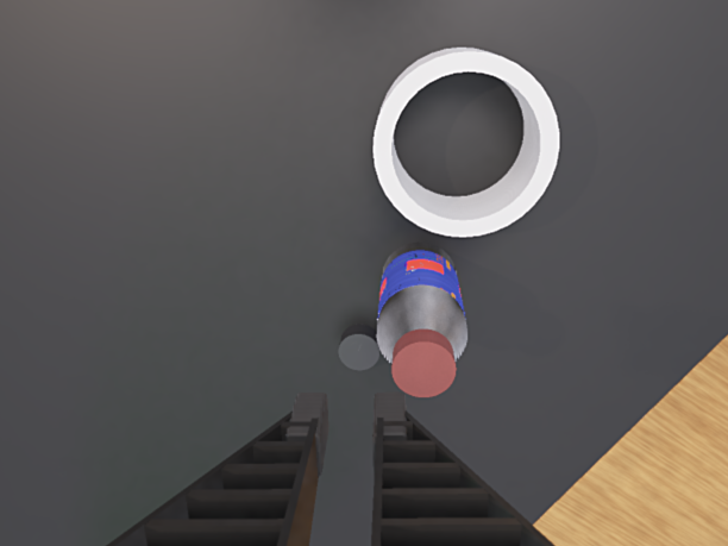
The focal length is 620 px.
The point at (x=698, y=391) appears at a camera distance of 1400 mm.
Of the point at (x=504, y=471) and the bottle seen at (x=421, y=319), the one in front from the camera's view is the bottle seen at (x=421, y=319).
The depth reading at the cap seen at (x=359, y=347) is 400 mm.
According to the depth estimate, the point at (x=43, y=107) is 370 mm from the camera.
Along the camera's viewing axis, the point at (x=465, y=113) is 355 mm out.
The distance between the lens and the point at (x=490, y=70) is 300 mm.
